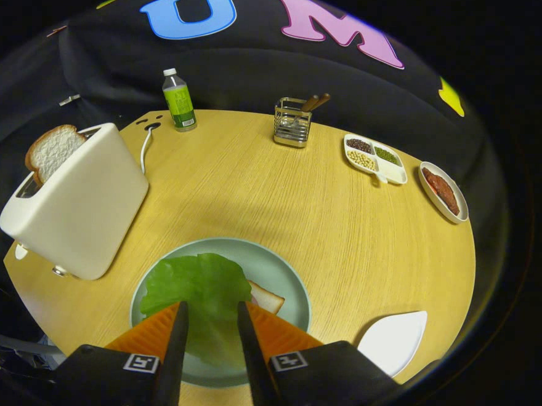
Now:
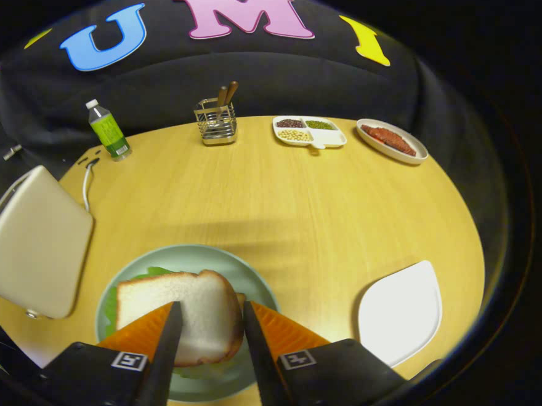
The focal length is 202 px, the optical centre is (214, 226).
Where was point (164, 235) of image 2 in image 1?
[220, 223]
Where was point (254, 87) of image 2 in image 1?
[335, 97]
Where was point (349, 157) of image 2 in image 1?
[404, 197]
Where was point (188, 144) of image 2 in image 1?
[257, 136]
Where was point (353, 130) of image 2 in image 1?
[415, 170]
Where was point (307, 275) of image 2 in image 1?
[336, 296]
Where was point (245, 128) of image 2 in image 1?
[316, 136]
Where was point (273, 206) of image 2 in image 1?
[327, 224]
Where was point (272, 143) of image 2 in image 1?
[339, 161]
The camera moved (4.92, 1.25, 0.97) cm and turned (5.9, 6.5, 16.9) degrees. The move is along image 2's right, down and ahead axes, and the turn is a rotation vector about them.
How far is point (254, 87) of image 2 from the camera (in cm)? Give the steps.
In image 1: (335, 97)
Lens distortion: too large to triangulate
Depth ≈ 43.1 cm
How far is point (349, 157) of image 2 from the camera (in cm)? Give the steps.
In image 1: (404, 197)
Lens distortion: too large to triangulate
Depth ≈ 30.5 cm
